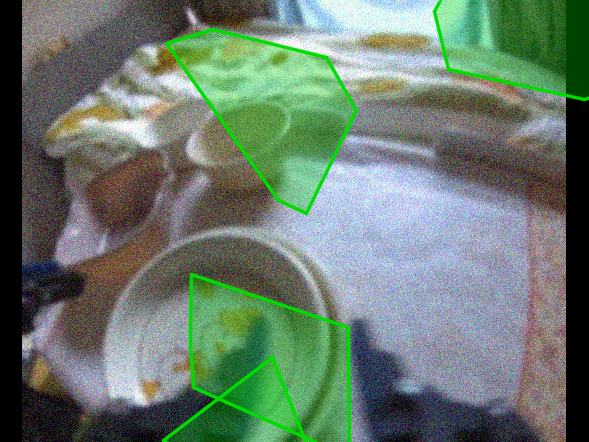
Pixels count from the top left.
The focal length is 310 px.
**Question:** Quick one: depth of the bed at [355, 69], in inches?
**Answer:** 33.6 in

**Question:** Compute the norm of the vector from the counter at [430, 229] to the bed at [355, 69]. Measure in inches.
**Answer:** 30.3 in

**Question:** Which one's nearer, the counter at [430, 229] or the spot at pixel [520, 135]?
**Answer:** the counter at [430, 229]

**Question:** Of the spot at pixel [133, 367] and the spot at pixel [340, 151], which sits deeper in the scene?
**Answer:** the spot at pixel [340, 151]

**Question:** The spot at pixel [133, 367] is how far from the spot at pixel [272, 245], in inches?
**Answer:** 5.7 in

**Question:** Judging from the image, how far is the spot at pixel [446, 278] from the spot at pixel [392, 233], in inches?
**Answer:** 2.4 in

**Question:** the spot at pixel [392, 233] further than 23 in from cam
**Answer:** no

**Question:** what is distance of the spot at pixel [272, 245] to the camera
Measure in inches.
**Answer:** 8.4 in

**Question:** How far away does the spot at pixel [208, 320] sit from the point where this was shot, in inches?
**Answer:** 8.5 in

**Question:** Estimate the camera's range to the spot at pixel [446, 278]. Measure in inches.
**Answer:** 8.7 in

